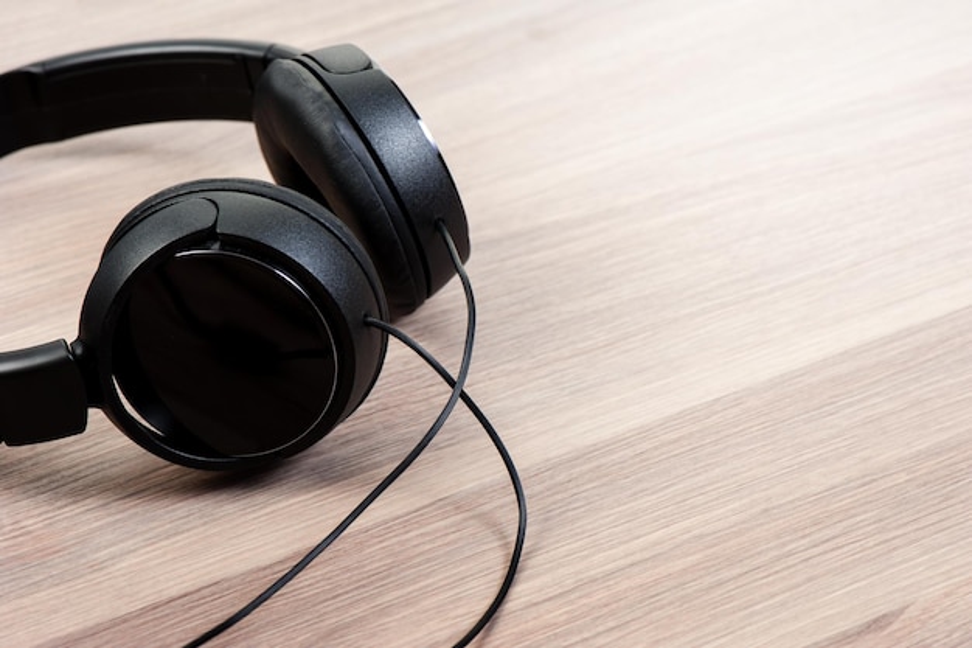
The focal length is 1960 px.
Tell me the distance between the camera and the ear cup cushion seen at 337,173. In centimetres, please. 51 cm
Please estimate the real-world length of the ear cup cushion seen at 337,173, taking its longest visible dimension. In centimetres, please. 7 cm
